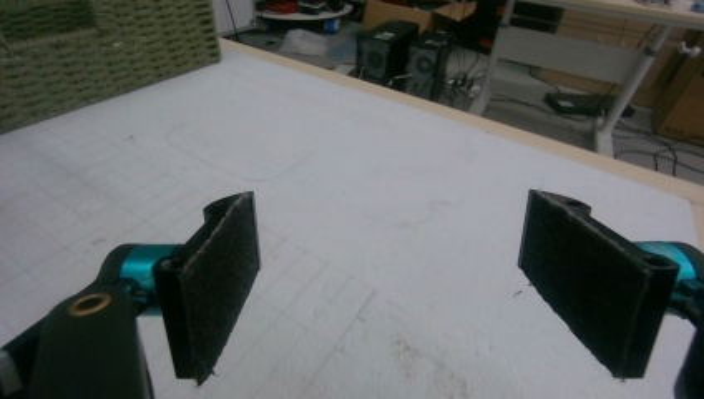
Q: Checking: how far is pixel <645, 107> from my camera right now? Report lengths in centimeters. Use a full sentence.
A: The distance between the lens and pixel <645, 107> is 209.0 cm.
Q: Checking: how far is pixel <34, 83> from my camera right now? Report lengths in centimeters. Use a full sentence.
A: The distance between the lens and pixel <34, 83> is 35.9 cm.
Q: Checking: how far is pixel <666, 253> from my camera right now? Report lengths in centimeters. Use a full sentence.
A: The distance between the lens and pixel <666, 253> is 7.3 cm.
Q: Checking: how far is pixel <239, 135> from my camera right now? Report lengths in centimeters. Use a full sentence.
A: The distance between the lens and pixel <239, 135> is 37.8 cm.
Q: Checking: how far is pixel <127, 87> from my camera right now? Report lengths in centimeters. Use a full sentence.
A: The distance between the lens and pixel <127, 87> is 43.4 cm.
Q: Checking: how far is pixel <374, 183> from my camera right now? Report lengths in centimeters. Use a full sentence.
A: The distance between the lens and pixel <374, 183> is 32.8 cm.
